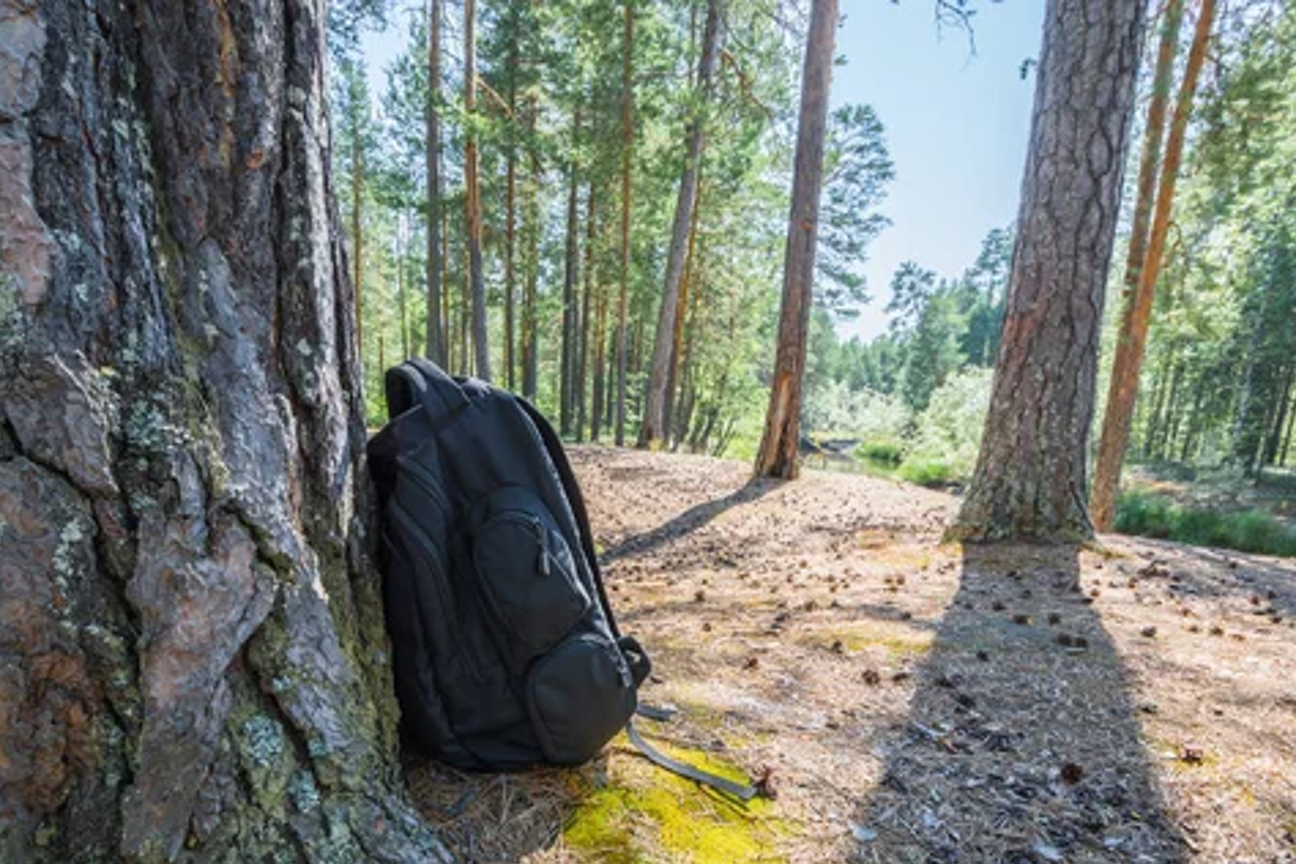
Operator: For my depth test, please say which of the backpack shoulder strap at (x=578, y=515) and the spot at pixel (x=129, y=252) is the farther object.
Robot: the backpack shoulder strap at (x=578, y=515)
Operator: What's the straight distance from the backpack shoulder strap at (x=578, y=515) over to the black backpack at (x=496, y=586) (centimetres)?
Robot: 17.0 cm
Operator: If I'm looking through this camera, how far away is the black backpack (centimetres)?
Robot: 90.9 cm
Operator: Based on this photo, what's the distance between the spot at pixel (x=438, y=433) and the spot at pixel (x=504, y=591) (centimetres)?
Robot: 19.5 cm
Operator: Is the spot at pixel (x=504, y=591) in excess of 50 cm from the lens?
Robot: yes
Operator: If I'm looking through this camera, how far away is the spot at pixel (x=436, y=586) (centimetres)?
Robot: 91.1 cm
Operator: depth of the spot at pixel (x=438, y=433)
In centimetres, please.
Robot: 94.7 cm
